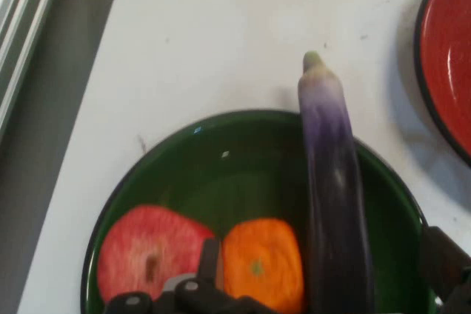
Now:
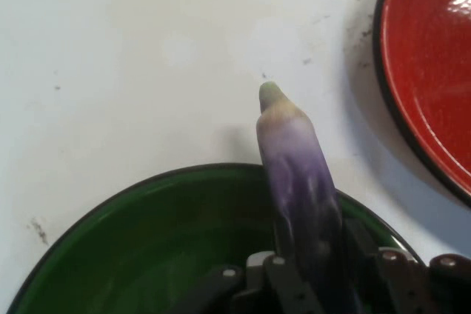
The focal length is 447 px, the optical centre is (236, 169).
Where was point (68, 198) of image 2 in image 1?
[164, 123]
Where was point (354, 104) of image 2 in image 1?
[397, 76]
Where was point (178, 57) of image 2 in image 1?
[259, 25]
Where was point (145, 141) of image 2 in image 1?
[224, 88]
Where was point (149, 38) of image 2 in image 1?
[239, 9]
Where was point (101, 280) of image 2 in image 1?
[179, 181]
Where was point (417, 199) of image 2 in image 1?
[434, 158]
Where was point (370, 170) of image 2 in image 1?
[399, 131]
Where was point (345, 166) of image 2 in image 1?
[379, 125]
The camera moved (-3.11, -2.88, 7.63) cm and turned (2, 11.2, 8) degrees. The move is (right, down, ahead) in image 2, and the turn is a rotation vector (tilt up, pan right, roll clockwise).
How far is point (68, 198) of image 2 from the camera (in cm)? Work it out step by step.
Same point in image 1: (164, 123)
Lens distortion: small
With the camera's turn undone = (164, 123) rotated by (-2, -11.2, -8) degrees = (66, 154)
Disparity in y = 154 - 198 = -44 px
Pixels from centre = 154 - 169 = -15 px
Depth = (focal length * move down - pixels from centre * move ahead) / disparity = (447 * (-2.88) - (-15) * 7.63) / (-44) = (-1287.36 - (-114.45)) / (-44) = -1172.91 / (-44) = 26.7 cm
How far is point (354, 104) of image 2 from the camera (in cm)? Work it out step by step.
Same point in image 1: (397, 76)
Lens distortion: small
With the camera's turn undone = (397, 76) rotated by (-2, -11.2, -8) degrees = (291, 82)
Disparity in x = 291 - 354 = -63 px
Pixels from centre = 291 - 236 = 55 px
Depth = (focal length * move right - pixels from centre * move ahead) / disparity = (447 * (-3.11) - 55 * 7.63) / (-63) = (-1390.17 - 419.65) / (-63) = -1809.82 / (-63) = 28.7 cm
